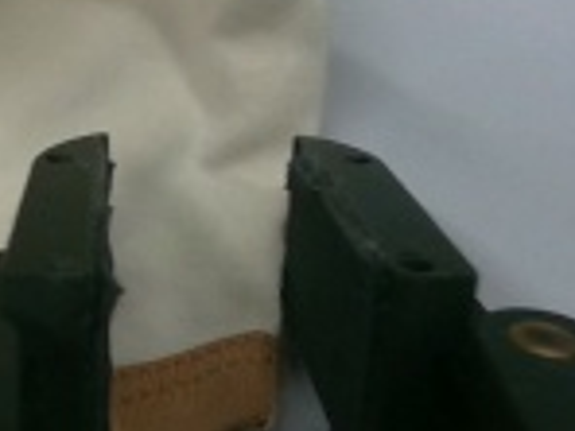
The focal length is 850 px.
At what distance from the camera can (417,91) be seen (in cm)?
12.7

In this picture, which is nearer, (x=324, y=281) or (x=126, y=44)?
(x=324, y=281)

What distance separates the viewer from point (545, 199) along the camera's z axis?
124mm

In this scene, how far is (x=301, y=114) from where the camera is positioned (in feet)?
0.34

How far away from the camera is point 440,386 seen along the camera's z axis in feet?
0.25

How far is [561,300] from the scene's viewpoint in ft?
0.39

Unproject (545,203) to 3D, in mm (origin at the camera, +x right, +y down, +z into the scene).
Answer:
(34, -2, 124)

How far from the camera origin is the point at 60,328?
0.232ft

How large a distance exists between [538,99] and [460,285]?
0.06 metres

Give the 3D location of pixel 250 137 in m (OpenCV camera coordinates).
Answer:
(-0.005, -0.009, 0.102)

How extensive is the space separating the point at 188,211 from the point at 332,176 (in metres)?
0.02

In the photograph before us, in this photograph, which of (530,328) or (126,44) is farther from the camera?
(126,44)

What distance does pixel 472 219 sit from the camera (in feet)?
0.40

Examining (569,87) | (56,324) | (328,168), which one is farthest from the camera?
(569,87)

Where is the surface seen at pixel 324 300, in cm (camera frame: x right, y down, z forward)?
(0.3, 0.8, 8.6)

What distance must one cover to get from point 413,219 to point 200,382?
0.03m

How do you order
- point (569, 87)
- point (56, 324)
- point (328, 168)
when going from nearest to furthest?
1. point (56, 324)
2. point (328, 168)
3. point (569, 87)

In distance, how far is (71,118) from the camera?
0.346ft

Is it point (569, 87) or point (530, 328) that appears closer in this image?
point (530, 328)

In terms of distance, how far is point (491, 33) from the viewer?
0.13m

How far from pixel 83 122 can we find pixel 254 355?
1.45 inches

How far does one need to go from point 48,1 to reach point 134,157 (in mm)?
25

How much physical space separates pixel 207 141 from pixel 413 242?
34 millimetres
